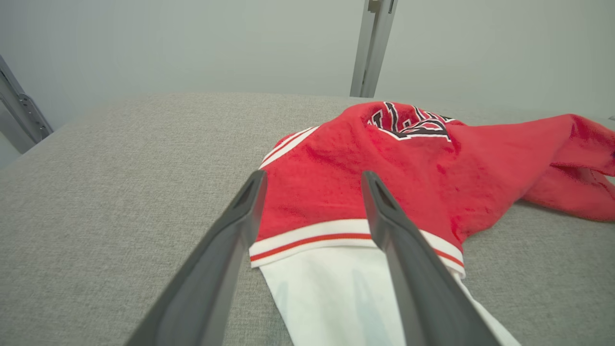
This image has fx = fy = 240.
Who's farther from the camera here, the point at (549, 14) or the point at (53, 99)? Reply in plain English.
The point at (53, 99) is the more distant one.
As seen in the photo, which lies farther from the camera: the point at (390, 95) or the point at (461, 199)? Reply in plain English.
the point at (390, 95)
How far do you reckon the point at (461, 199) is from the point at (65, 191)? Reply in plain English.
That's roughly 35.0 cm.
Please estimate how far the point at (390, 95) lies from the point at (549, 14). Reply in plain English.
It comes to 45.6 cm.
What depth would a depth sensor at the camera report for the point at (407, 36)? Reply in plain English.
60.8 cm or so.
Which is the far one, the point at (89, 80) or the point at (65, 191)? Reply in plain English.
That's the point at (89, 80).
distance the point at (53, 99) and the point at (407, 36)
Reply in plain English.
Close to 104.3 cm.
